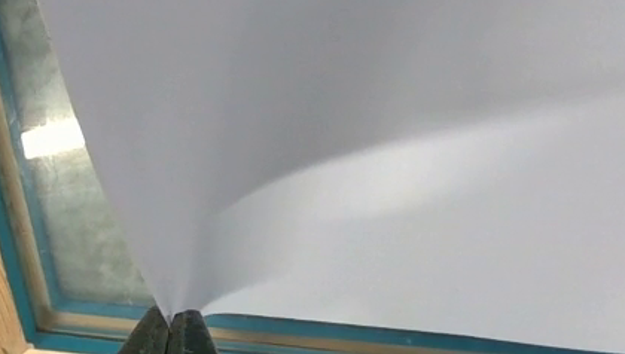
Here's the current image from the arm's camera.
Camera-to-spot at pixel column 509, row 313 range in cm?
19.8 centimeters

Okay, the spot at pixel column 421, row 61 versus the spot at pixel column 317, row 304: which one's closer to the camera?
the spot at pixel column 421, row 61

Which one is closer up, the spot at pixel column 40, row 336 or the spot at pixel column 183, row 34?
the spot at pixel column 183, row 34

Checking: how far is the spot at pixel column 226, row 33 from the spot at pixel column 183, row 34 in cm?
1.1 centimeters

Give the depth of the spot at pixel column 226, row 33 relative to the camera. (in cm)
15.6 centimeters

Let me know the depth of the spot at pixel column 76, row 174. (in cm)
18.2 centimeters

